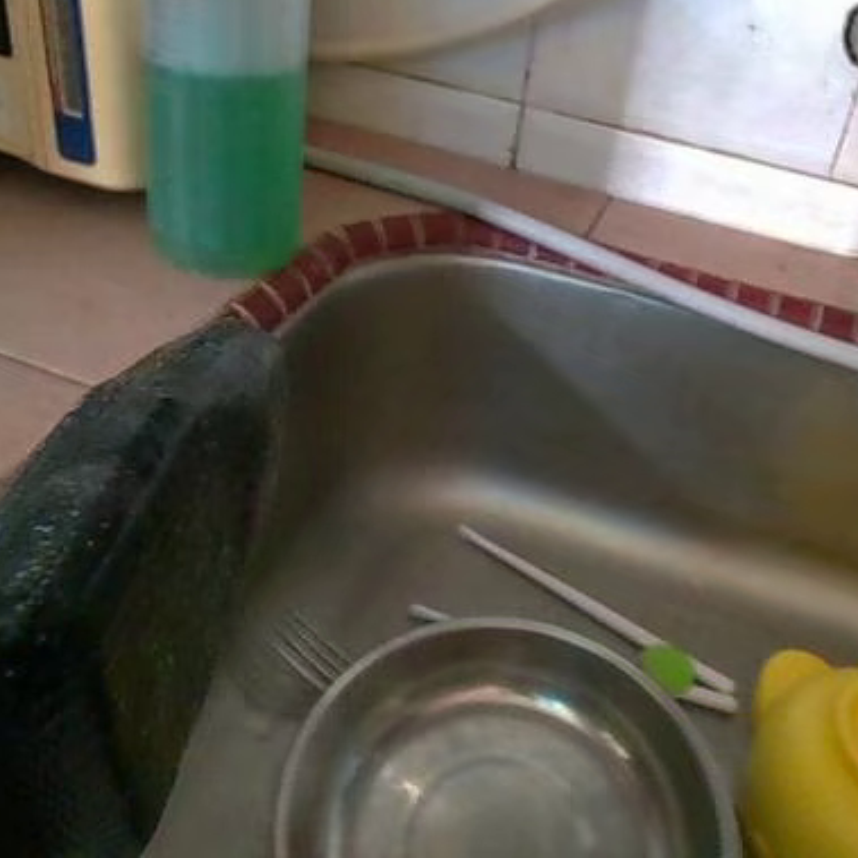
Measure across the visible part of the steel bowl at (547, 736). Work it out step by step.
True size ≈ 15.4 cm
Endpoints: (297, 736), (693, 736)
Size in pixels = 693 - 297 = 396 px
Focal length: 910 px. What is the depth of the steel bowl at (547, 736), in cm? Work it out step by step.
Depth = focal length · true size / size in pixels = 910 · 15.4 / 396 = 35.4 cm
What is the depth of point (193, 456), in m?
0.073
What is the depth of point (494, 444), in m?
0.468
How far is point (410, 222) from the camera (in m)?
0.434
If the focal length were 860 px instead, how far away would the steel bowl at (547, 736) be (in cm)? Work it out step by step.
Depth = focal length · true size / size in pixels = 860 · 15.4 / 396 = 33.4 cm
